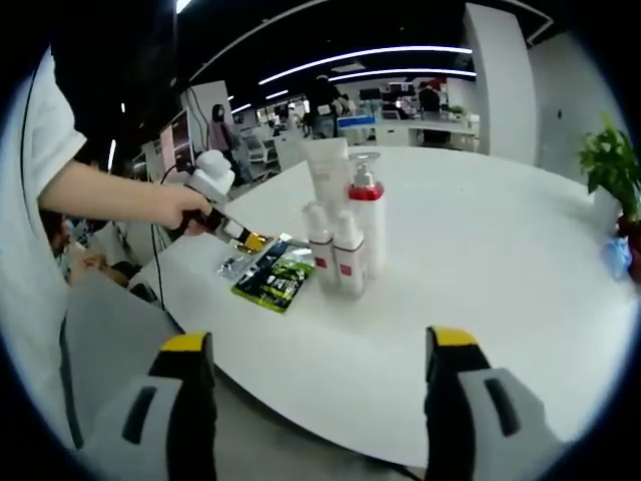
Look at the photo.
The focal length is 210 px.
Prompt: The spot at (327, 104) and the spot at (203, 286): which is further from the camera?
A. the spot at (203, 286)
B. the spot at (327, 104)
Response: B.

Prompt: Which has the larger depth value, the spot at (299, 338) or the spot at (279, 175)?
A. the spot at (299, 338)
B. the spot at (279, 175)
Response: B.

Prompt: The spot at (309, 218) or the spot at (422, 148), farther from camera?
A. the spot at (422, 148)
B. the spot at (309, 218)
Response: A.

Prompt: Measure the straight-line distance from the spot at (203, 286) to the spot at (422, 148).
A. 109cm
B. 63cm
C. 37cm
Response: A.

Prompt: Is the spot at (155, 195) less than 10cm away from where the picture was taken?
A. Yes
B. No
Response: B.

